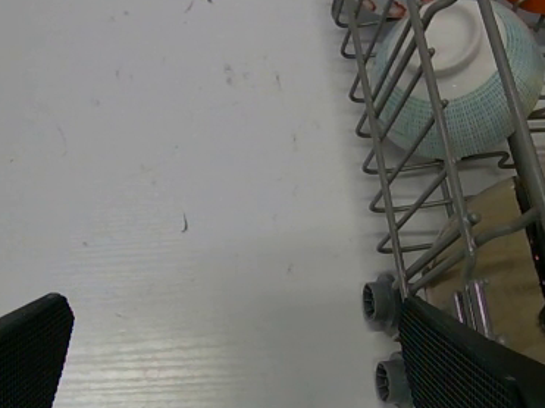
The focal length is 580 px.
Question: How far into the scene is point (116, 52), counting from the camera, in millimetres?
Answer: 460 mm

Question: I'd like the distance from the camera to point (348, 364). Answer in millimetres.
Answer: 376 mm

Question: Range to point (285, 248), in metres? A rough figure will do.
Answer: 0.41 m

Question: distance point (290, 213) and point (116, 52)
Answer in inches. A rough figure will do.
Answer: 8 in

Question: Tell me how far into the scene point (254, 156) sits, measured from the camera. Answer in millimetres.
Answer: 434 mm

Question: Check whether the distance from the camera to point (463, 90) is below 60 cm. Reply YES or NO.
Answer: YES

